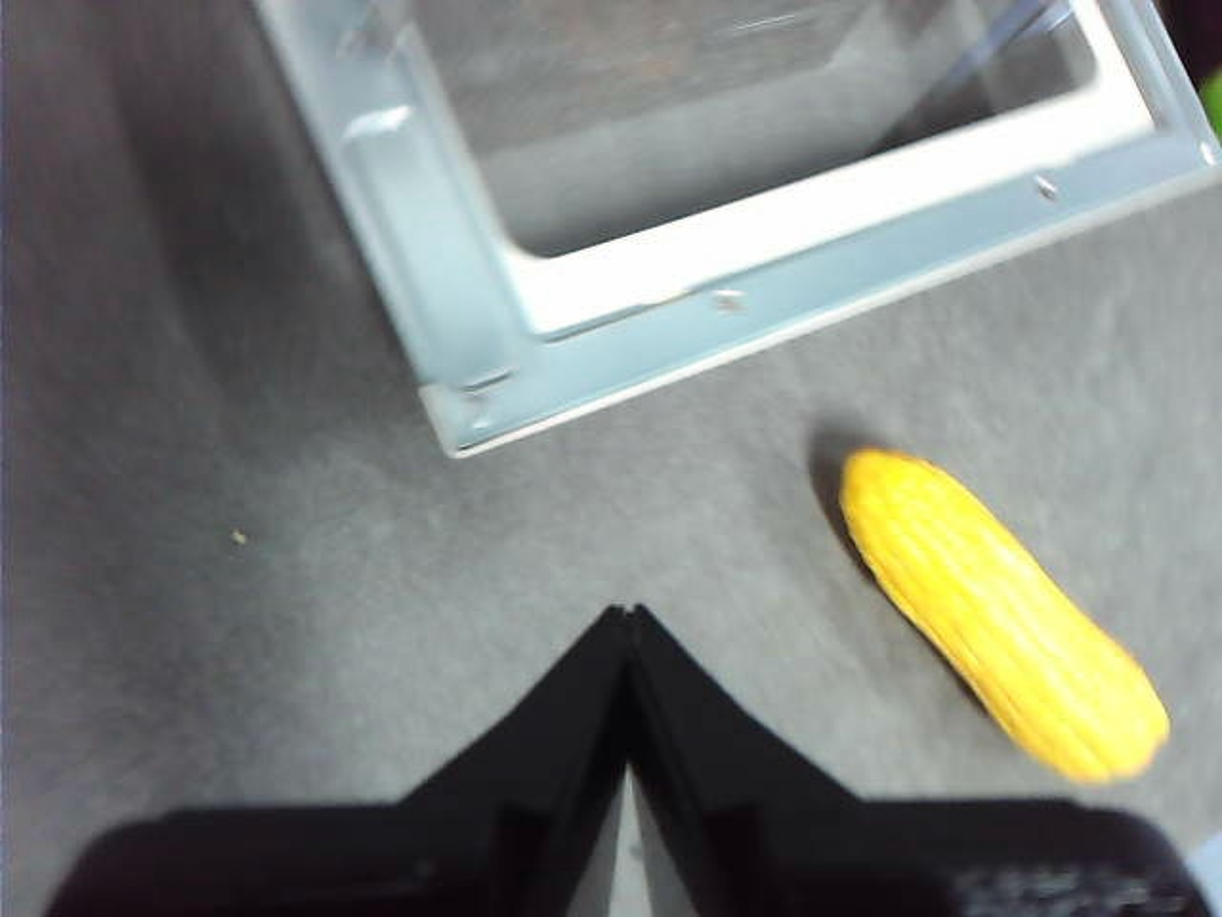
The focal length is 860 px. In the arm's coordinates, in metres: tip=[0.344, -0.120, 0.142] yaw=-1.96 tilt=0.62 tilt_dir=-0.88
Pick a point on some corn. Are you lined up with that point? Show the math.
Corn: at (1001, 614)
Spot straight below the gripper: (483, 644)
Gap right in the image ≈ 0.152 m
Gap up in the image ≈ 0.007 m
Image right, in the arm's axes = (cos(yaw), sin(yaw)) = (cos(-1.96), sin(-1.96)) = (-0.379, -0.925)
Image up, in the arm's axes = (-sin(yaw), cos(yaw)) = (0.925, -0.379)
Move = gap right × image right + gap up × image up = 0.152 × (-0.379, -0.925) + 0.007 × (0.925, -0.379) = (-0.051, -0.143) m
Goal = tip + move = (0.344, -0.120) + (-0.051, -0.143) = (0.293, -0.263) m
Distance to move = √((-0.051)² + (-0.143)²) = 0.152 m
Lined up (within 0.02 m)? 0.152 ≥ 0.02, so no
